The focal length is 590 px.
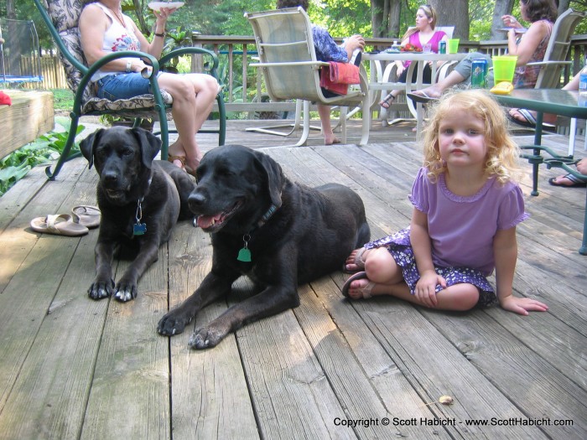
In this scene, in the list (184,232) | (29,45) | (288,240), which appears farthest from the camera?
(29,45)

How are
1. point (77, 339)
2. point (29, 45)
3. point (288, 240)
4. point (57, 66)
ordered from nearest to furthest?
point (77, 339), point (288, 240), point (29, 45), point (57, 66)

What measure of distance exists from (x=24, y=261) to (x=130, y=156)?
2.65 feet

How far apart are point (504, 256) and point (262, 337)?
1.11m

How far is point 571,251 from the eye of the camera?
3375 millimetres

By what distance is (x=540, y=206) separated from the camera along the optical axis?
14.1ft

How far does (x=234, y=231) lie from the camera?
107 inches

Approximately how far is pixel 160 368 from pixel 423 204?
1.36 m

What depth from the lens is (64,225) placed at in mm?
3725

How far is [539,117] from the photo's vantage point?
14.7 ft

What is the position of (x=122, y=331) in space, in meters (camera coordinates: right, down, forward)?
(-0.70, 0.46, 2.42)

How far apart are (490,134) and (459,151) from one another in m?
0.16

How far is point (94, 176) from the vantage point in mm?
5262

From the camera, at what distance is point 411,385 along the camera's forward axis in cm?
200

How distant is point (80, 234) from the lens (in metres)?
3.72

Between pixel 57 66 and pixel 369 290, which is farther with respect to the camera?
pixel 57 66

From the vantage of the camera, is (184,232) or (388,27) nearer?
(184,232)

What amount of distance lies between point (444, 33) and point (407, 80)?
111 centimetres

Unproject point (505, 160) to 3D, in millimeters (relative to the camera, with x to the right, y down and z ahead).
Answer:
(893, -251, 2490)

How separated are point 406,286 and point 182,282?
3.68 ft

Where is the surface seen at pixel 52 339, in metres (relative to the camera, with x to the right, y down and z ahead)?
(-0.95, 0.47, 2.33)

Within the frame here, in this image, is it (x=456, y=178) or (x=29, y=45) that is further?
(x=29, y=45)

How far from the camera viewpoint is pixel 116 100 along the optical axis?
14.9 ft
